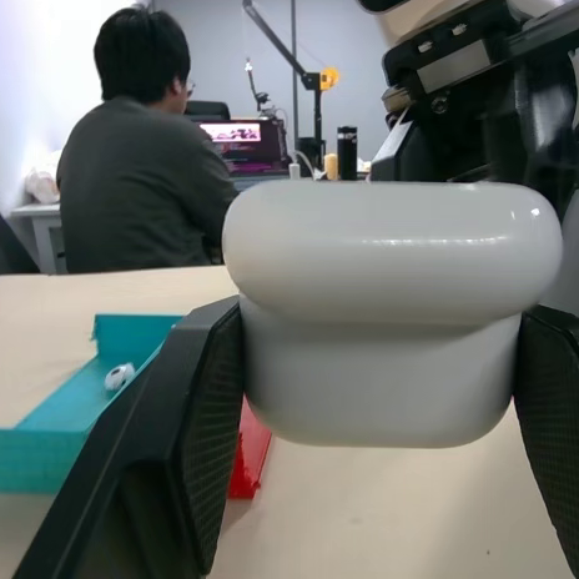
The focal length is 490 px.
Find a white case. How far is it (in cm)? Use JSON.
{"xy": [391, 310], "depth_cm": 7.7}
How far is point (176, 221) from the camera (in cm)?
93.6
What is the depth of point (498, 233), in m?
0.073
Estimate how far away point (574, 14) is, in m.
0.137
